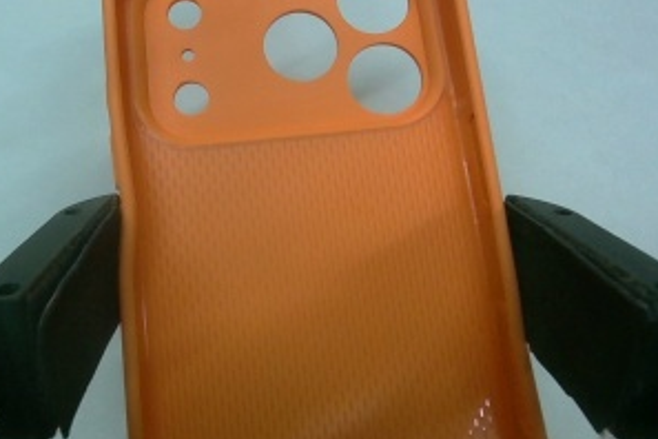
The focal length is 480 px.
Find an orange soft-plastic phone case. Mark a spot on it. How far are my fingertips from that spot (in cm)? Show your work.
Where the fingertips would meet: at (305, 225), depth: about 11.4 cm
Orange soft-plastic phone case: at (324, 335), depth: about 8.7 cm
Ahead = object depth - fingertip depth = 8.7 - 11.4 = -2.7 cm
Right of the fingertips: about 0.1 cm
Down from the fingertips: about 1.8 cm
Total distance = sqrt(ahead^2 + right^2 + down^2) = sqrt((-2.7)^2 + 0.1^2 + 1.8^2) = 3.2 cm
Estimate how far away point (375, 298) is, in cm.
8.8
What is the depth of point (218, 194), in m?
0.092
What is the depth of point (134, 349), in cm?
8.3
